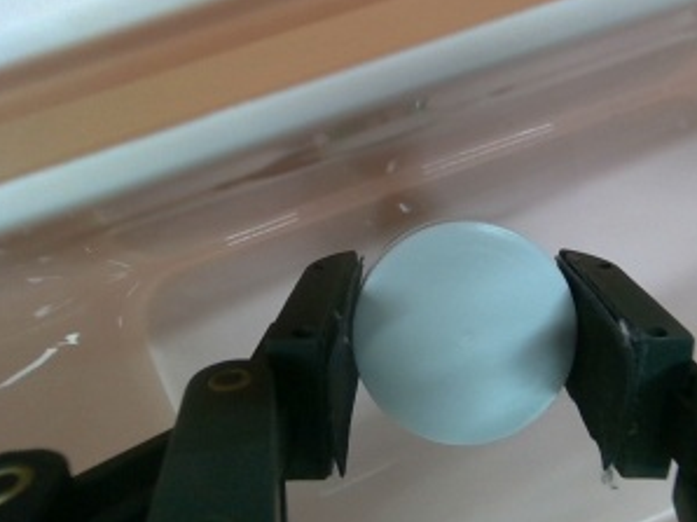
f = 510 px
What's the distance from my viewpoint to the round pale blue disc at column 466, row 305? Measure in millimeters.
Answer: Approx. 83 mm
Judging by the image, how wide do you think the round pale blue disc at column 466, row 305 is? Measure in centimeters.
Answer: Approx. 3.7 cm
